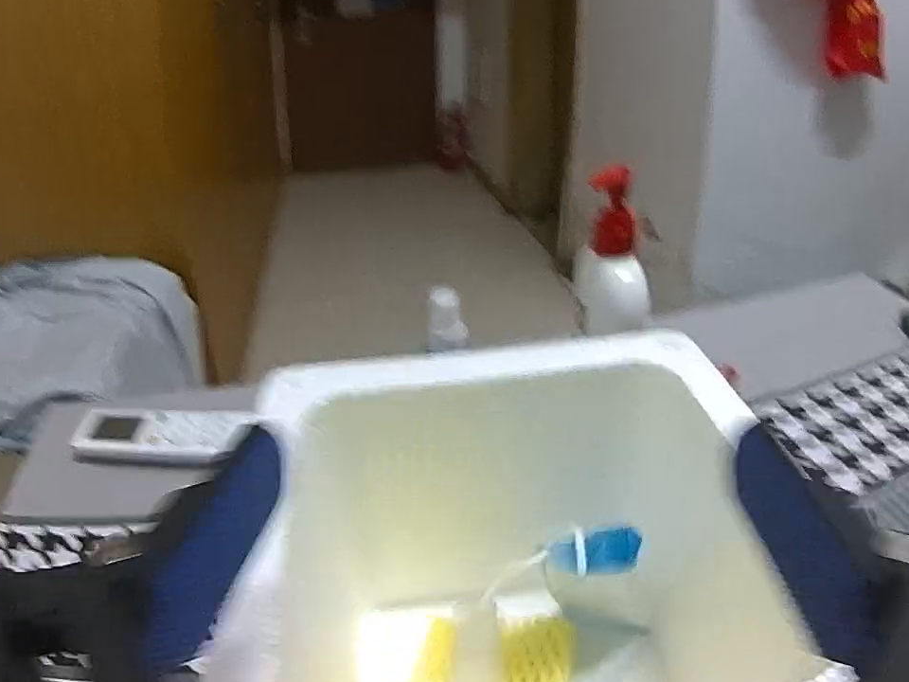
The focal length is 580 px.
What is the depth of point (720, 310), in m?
0.59
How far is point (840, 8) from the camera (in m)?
1.28
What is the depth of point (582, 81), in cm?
204.1
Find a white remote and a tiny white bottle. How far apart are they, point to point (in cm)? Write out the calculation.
White remote: pixel (147, 438), depth ≈ 36.4 cm
Tiny white bottle: pixel (609, 275), depth ≈ 34.8 cm
Gap in the image plane ≈ 35.4 cm
Depth gap = 36.4 - 34.8 = 1.6 cm
Total distance = √(gap in the image plane² + depth gap²) = √(35.4² + 1.6²) = 35.4 cm
